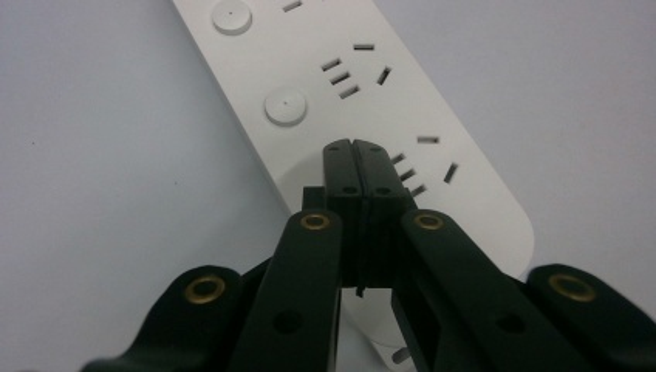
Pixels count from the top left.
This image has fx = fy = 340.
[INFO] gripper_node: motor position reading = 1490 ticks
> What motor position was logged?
The logged motor position was 1490 ticks.
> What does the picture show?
It shows a dark gripper with closed jaws in front of a white power strip with slotted sockets and round buttons.
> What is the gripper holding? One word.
Nothing
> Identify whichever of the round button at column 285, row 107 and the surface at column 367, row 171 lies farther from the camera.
round button at column 285, row 107
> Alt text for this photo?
A black robot gripper is positioned over a white power strip on a pale surface.
